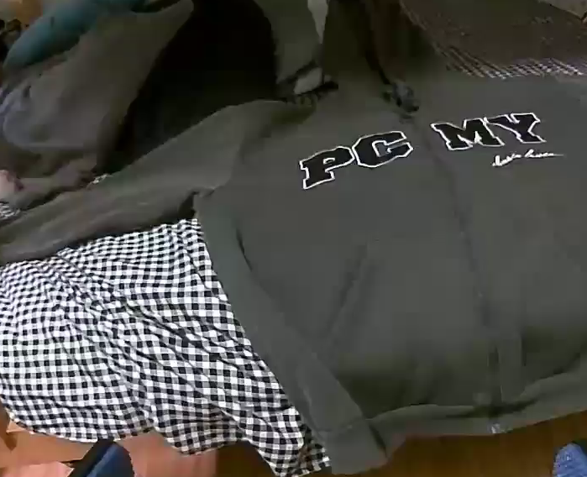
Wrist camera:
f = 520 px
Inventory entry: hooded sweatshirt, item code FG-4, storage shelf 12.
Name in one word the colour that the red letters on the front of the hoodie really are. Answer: Black
Which is closer: the surface at (266, 40), the dark grey zip-up hoodie at (437, 253)? Answer: The dark grey zip-up hoodie at (437, 253)
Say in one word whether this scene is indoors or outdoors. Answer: Indoors
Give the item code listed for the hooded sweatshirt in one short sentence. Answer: The item code is FG-4.
What's the camera's distance to the surface at (433, 180)? Answer: 578 mm
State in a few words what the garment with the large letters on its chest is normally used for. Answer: Keeping the upper body warm
